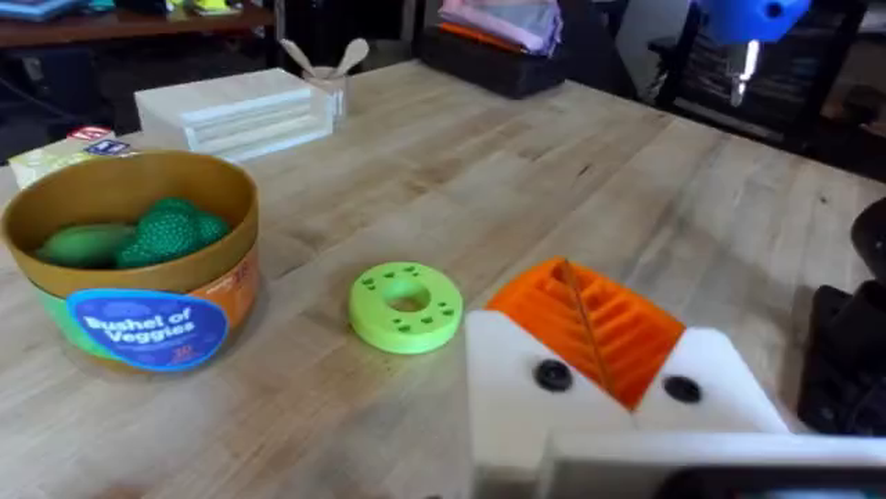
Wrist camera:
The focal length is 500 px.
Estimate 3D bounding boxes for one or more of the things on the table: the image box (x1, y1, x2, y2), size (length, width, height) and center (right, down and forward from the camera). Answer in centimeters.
green ring: [349, 262, 462, 353], [8.3, 8.2, 2.2], [-3.0, 4.7, 39.2] cm

